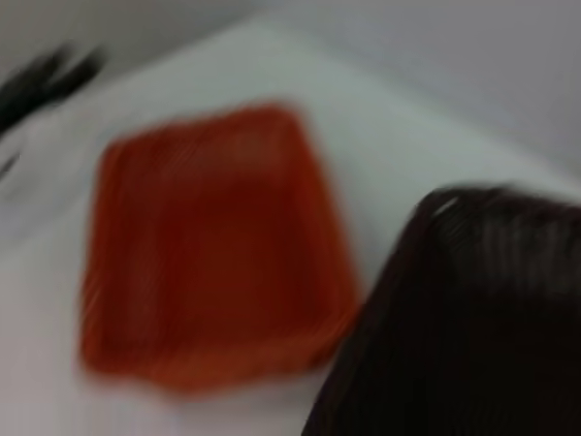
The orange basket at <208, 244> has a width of 21.2 cm.
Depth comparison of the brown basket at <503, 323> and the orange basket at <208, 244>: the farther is the orange basket.
